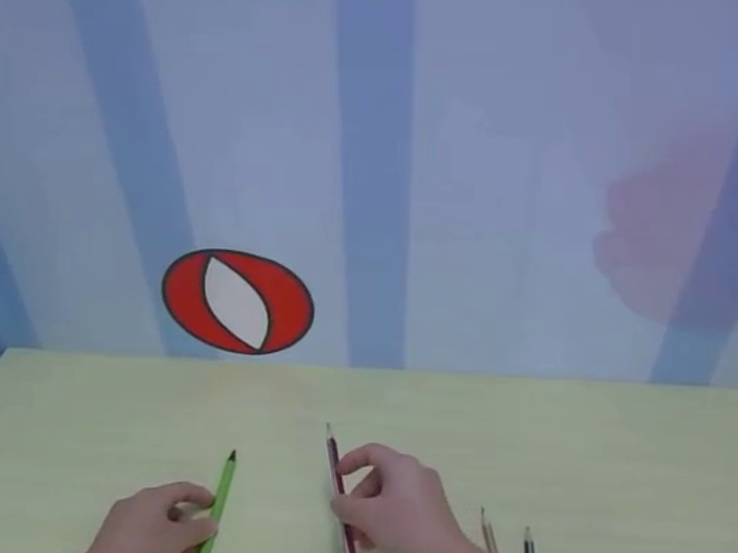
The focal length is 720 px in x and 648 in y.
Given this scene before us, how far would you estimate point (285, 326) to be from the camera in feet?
2.223

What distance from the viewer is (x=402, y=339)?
0.684 metres

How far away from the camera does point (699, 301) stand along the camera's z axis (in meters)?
0.621

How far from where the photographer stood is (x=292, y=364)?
2.336ft

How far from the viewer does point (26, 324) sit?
71.3 cm

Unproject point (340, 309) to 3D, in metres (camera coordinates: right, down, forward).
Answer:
(-0.027, 0.034, 0.660)

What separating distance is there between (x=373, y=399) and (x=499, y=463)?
13.9 centimetres

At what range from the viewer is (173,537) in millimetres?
488

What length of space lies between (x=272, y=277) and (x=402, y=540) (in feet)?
0.954

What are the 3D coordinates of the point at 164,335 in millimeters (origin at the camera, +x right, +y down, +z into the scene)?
(-201, 65, 705)

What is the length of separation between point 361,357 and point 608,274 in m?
0.243

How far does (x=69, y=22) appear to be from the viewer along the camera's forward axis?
0.515 metres

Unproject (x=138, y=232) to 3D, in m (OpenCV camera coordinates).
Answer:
(-0.201, -0.041, 0.627)

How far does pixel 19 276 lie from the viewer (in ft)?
2.232

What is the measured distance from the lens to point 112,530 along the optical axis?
1.549 feet
